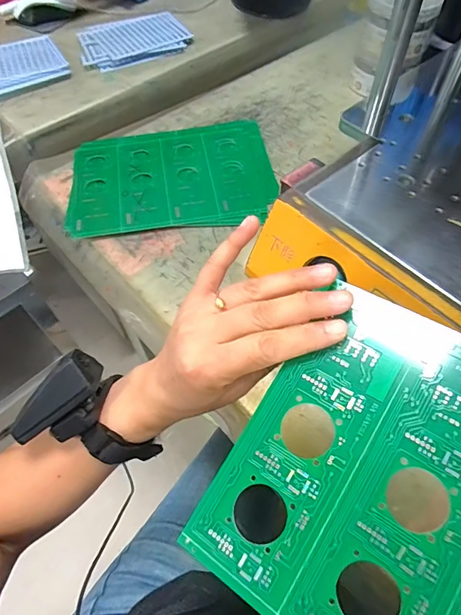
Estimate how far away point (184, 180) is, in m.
0.529
